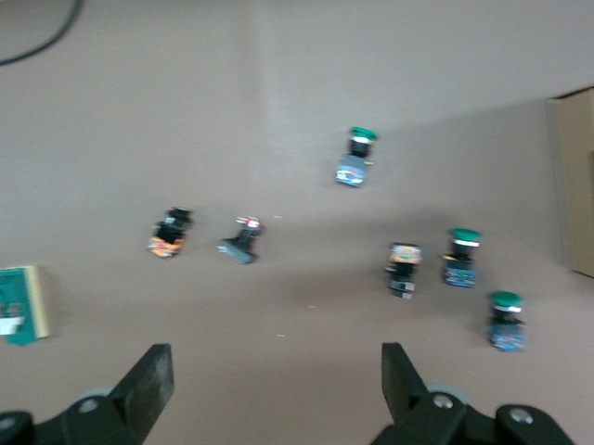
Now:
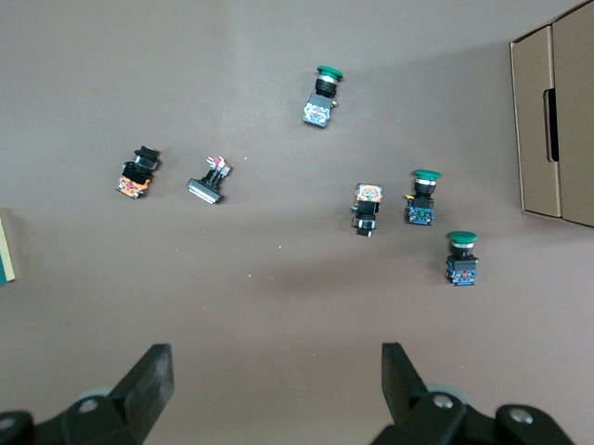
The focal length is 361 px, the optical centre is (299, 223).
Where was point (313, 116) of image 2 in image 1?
[346, 176]
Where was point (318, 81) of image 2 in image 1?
[352, 142]
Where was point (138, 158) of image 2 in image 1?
[169, 218]
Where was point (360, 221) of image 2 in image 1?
[396, 282]
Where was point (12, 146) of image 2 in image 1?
[48, 205]
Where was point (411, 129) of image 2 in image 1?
[449, 187]
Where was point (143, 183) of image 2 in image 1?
[173, 242]
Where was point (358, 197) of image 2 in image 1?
[394, 258]
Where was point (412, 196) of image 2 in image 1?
[450, 256]
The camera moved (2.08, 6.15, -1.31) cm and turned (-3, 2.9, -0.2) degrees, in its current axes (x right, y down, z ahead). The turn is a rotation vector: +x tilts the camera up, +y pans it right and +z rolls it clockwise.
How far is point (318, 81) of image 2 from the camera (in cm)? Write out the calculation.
In image 1: (352, 142)
Lens distortion: small
Without the rotation = (352, 142) rotated by (3, -2.9, 0.2) degrees = (334, 123)
Parallax in y = 123 - 81 = 42 px
Pixels from centre = 123 - 223 = -100 px
Depth = (focal length · move down - pixels from centre · move ahead) / parallax = (361 · 6.15 - (-100) · (-1.31)) / 42 = (2220.15 - 131) / 42 = 2089.15 / 42 = 49.7 cm
